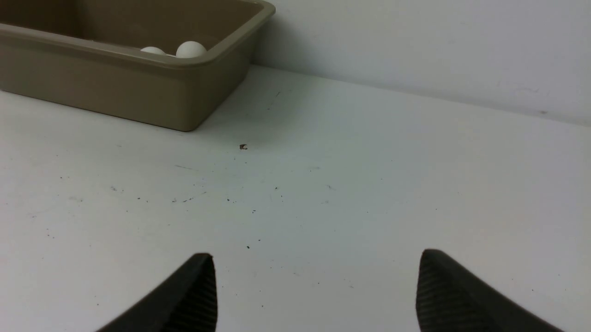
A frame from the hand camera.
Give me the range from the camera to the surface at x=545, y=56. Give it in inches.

Approximately 20.5 in

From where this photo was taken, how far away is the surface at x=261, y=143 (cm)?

Approximately 44.7 cm

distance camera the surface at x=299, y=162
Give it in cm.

Approximately 42.5 cm

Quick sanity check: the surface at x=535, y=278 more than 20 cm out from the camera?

Yep

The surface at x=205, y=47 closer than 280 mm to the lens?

Nope

